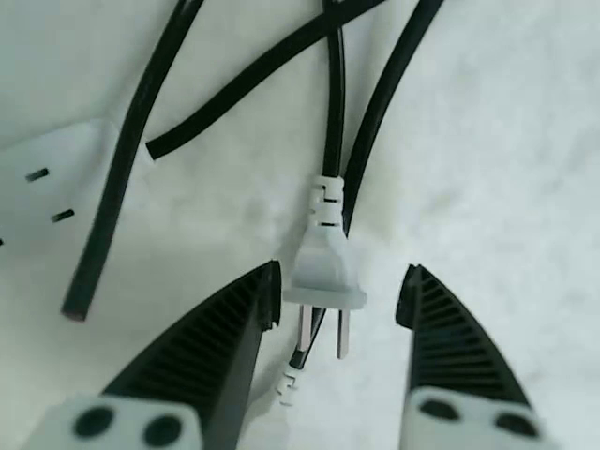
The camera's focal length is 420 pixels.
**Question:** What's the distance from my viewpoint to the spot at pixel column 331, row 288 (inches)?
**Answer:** 4.9

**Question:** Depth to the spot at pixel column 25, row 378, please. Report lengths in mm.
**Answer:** 156

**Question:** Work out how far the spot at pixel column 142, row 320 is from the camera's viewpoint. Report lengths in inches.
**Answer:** 5.7

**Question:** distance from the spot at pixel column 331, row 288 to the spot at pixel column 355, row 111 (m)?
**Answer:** 0.051

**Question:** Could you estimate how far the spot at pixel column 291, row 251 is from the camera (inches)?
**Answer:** 5.3

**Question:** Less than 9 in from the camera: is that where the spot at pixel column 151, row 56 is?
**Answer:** Yes.

